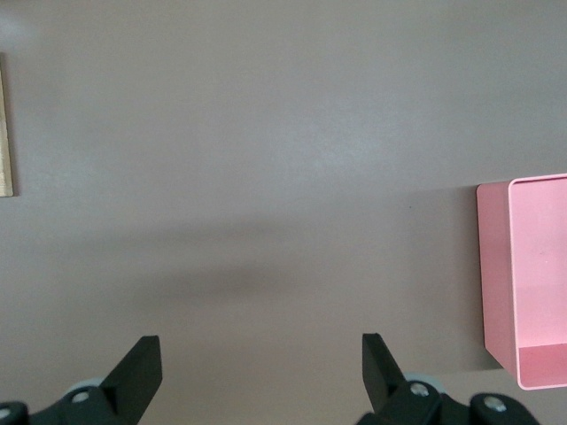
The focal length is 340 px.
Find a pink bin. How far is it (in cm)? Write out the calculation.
Pixel: (523, 212)
Opposite edges: (521, 178), (521, 387)
Size in the image = 387 - 178 = 209 px
Real size: about 32.8 cm
Depth = focal length * real size / size in the image = 340 * 32.8 / 209 = 53.4 cm
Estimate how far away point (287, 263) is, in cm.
59.4
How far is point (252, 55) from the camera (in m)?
0.560
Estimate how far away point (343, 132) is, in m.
0.571
